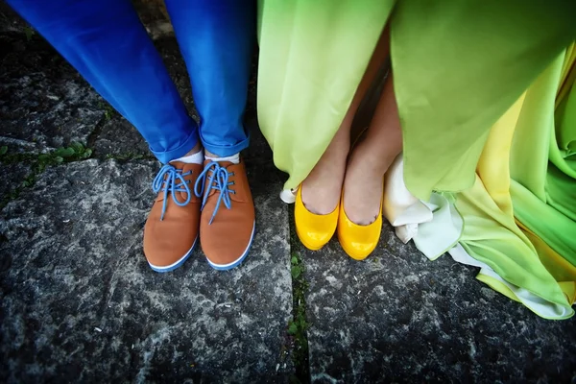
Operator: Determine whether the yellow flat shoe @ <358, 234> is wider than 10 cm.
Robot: no
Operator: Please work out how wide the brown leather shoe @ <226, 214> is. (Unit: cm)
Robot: 9.8 cm
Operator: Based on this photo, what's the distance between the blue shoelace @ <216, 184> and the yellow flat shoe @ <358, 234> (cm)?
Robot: 28.0 cm
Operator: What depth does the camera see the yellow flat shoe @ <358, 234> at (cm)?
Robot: 67.6 cm
